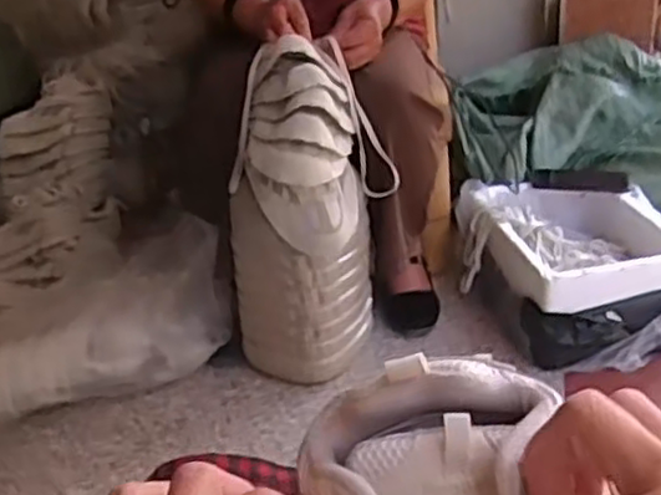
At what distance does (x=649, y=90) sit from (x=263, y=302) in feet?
2.944

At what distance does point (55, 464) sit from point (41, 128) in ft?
2.365

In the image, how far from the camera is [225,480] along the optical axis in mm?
328

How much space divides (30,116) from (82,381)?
0.643 meters

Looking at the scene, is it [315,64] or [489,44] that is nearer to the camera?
[315,64]

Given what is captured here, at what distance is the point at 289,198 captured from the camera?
1105mm

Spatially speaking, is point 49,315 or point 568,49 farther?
point 568,49

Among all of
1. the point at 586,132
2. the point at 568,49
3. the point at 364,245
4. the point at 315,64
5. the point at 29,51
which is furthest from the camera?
the point at 29,51

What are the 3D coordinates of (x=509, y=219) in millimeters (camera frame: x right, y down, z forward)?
(293, -46, 1358)

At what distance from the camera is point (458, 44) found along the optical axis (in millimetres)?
2065

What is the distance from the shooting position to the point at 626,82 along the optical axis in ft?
5.311

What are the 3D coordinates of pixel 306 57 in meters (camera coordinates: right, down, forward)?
(-0.031, -0.246, 1.077)

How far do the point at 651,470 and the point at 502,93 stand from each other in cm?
158.1

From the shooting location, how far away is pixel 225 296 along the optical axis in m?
1.314

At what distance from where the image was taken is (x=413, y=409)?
351mm

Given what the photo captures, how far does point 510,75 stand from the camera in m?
1.747

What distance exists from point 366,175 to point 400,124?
0.088m

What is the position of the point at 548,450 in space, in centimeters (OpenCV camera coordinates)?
(7.9, 7.4, 30.1)

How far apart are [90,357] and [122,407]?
0.289 ft

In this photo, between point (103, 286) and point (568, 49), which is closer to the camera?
point (103, 286)

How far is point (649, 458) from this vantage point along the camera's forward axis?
10.81 inches

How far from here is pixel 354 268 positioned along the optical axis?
1.213m

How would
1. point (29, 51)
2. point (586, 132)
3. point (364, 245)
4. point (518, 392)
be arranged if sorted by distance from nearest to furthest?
point (518, 392), point (364, 245), point (586, 132), point (29, 51)
